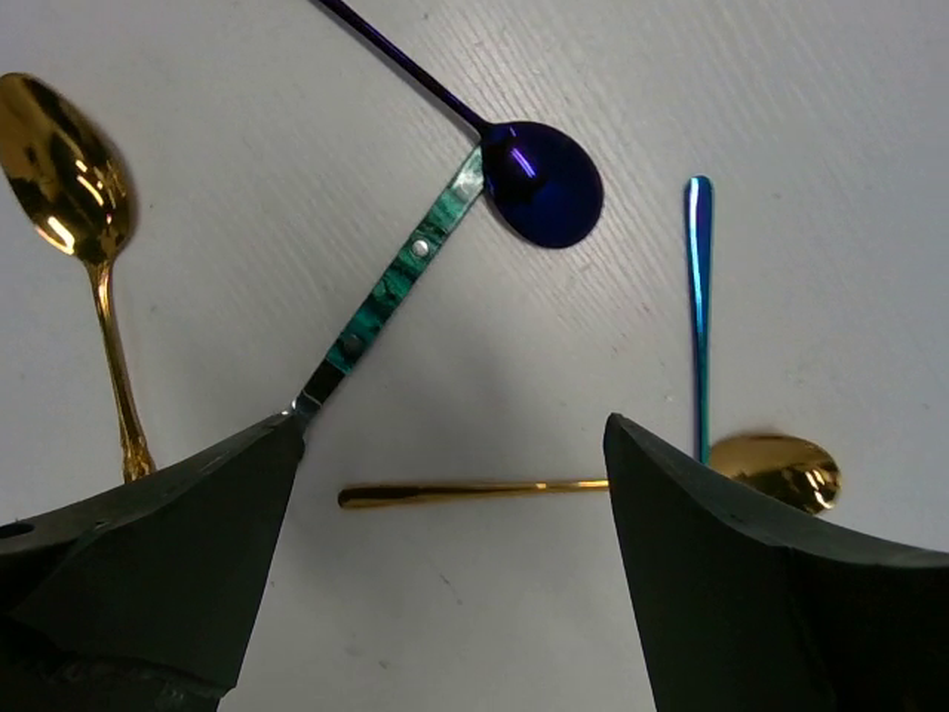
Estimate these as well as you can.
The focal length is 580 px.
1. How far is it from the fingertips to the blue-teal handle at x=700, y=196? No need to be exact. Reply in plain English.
approx 6 inches
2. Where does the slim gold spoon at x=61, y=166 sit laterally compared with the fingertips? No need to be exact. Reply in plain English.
Estimate: 6 inches to the left.
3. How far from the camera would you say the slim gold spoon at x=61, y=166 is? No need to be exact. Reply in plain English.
The depth is 8 inches.
